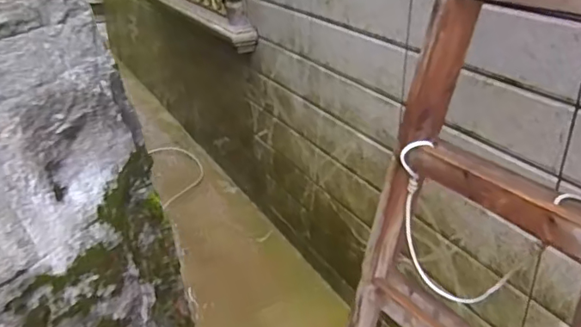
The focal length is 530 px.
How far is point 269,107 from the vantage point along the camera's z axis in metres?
2.239

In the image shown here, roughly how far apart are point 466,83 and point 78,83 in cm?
91.7

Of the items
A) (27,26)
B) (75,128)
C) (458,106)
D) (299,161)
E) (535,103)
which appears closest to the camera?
(27,26)

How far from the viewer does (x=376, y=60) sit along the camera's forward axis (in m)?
1.541

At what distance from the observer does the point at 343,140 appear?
174.8cm

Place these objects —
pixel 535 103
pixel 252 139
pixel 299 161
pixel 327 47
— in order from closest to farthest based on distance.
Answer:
pixel 535 103, pixel 327 47, pixel 299 161, pixel 252 139

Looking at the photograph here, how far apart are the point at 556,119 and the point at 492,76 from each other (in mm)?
169

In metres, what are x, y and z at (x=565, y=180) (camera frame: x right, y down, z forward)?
(0.555, 0.034, 1.072)

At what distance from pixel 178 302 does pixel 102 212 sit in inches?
8.39

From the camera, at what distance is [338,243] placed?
6.405ft

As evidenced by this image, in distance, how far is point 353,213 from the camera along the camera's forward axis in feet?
5.979

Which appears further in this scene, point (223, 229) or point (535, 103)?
point (223, 229)

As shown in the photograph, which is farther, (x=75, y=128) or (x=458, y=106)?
(x=458, y=106)

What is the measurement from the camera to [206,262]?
2451 millimetres

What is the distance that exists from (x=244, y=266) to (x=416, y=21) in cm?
138.7

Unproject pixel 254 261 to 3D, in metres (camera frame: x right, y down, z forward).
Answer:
(-0.157, 0.429, 2.341)

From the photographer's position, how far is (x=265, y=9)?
6.736 feet

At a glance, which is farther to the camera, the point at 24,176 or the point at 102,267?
the point at 102,267

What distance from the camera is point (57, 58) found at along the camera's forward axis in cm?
57.5

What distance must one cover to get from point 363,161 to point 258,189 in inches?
39.08

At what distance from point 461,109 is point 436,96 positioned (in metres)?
0.318

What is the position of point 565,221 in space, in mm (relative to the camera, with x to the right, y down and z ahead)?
(404, 85, 781)

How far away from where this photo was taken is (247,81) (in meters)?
2.353
